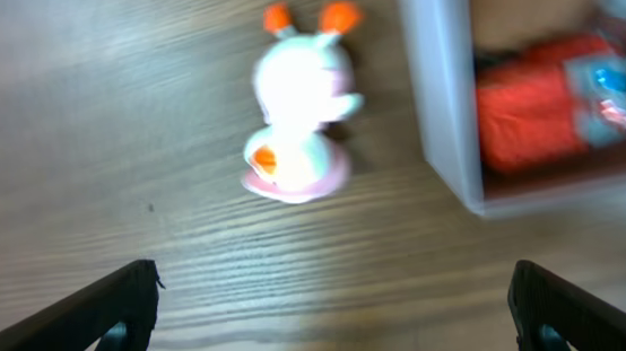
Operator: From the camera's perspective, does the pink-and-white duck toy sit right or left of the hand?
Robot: left
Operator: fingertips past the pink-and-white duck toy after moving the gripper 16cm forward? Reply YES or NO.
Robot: YES.
